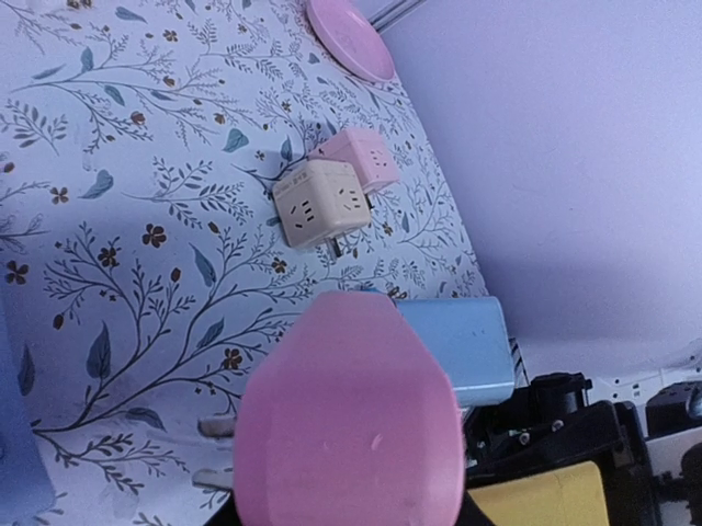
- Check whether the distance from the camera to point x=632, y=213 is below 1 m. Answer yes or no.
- yes
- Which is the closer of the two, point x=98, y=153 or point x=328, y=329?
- point x=328, y=329
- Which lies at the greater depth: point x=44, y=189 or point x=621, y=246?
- point x=621, y=246
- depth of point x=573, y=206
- 0.579 m
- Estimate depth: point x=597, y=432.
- 0.127 m
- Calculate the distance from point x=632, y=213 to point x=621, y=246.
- 0.061 m
